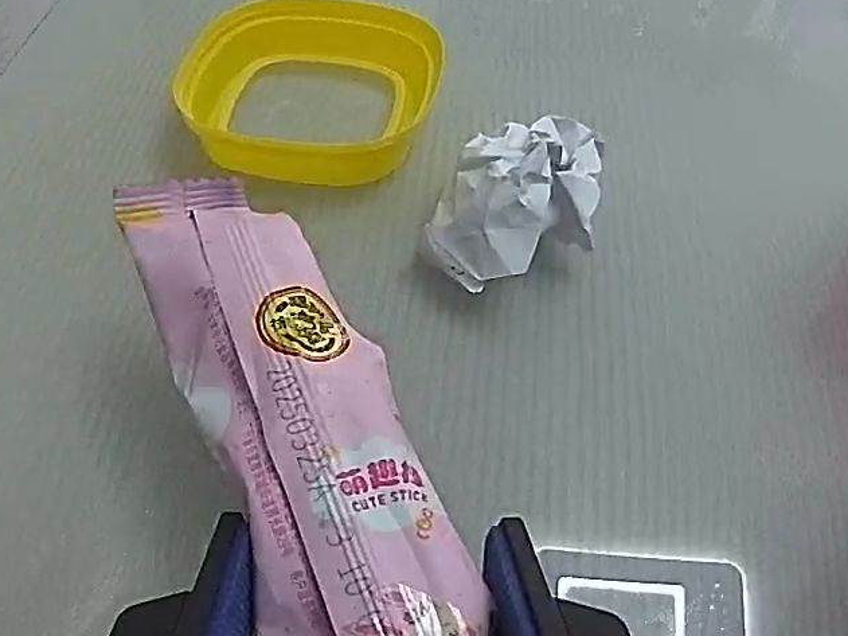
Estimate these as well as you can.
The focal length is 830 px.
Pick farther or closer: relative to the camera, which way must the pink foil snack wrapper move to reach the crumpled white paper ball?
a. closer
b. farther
b
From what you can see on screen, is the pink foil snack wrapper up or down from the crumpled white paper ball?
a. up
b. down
b
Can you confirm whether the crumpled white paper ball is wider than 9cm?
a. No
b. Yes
a
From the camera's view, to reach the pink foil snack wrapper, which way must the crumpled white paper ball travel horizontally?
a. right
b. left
b
